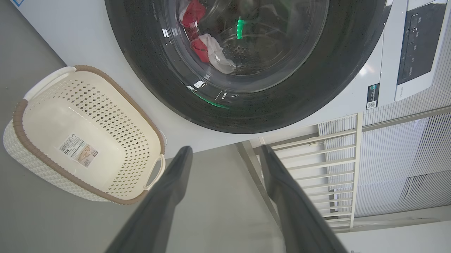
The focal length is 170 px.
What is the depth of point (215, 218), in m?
0.922
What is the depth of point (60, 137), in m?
0.379
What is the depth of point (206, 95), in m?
0.391
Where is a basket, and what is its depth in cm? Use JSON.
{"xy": [82, 136], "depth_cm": 42.5}
